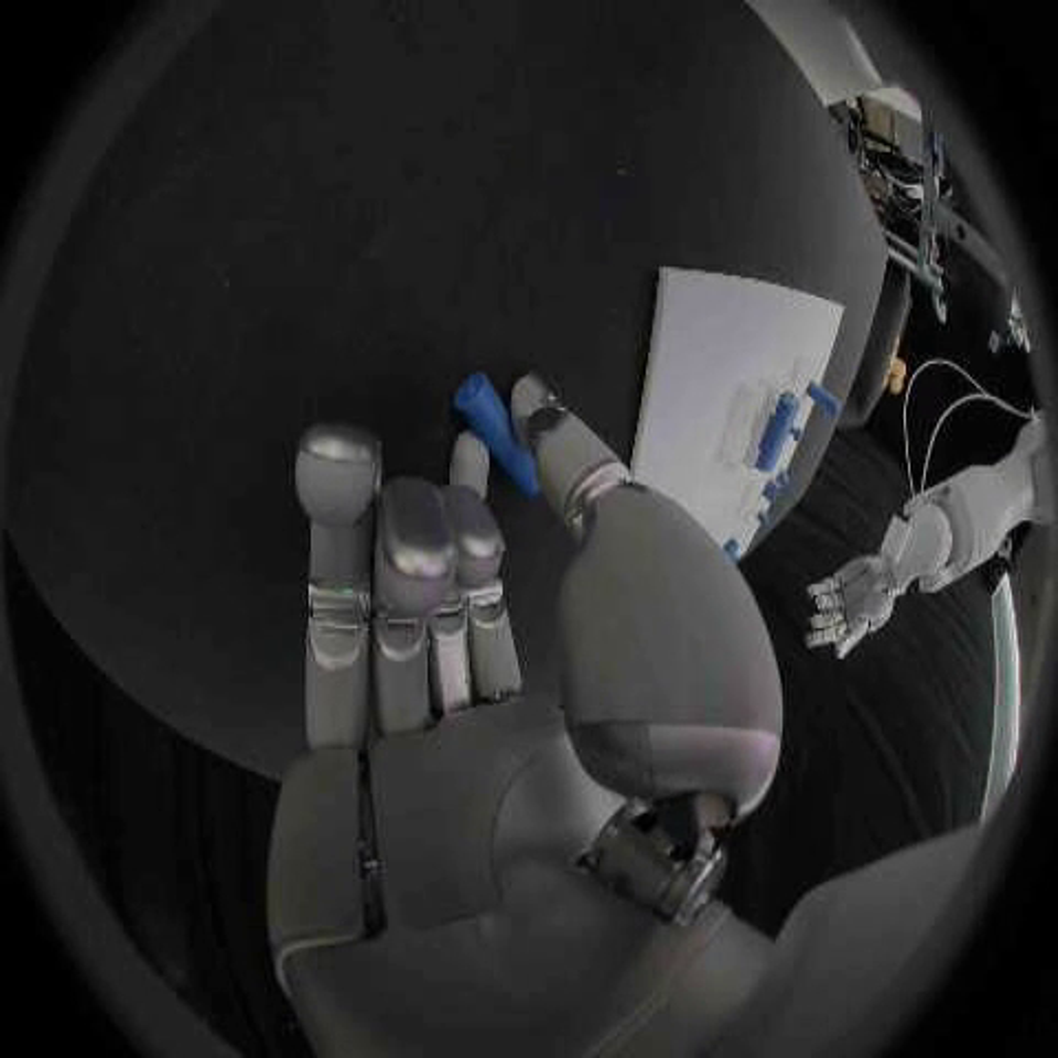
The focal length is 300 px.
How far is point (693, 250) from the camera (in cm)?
10.9
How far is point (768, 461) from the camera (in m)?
0.20
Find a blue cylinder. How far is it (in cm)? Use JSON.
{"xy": [474, 397], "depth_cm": 10.0}
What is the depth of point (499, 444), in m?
0.12
